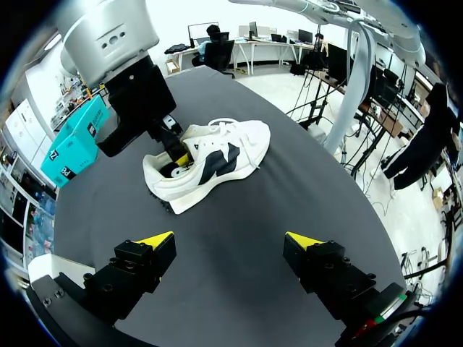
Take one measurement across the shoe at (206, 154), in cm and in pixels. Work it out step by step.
True size ≈ 12.1 cm
Opposite edges: (191, 125), (221, 181)
Apparent size = √((221 - 191)² + (181 - 125)²) = 64 px
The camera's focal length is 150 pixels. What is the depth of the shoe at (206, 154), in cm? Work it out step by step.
Distance from the camera = focal length · true size / apparent size = 150 · 12.1 / 64 = 28.4 cm
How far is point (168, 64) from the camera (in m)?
2.13
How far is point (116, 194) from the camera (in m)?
0.32
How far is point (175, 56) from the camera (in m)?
2.18
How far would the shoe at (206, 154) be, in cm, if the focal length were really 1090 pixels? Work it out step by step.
Distance from the camera = focal length · true size / apparent size = 1090 · 12.1 / 64 = 206.1 cm
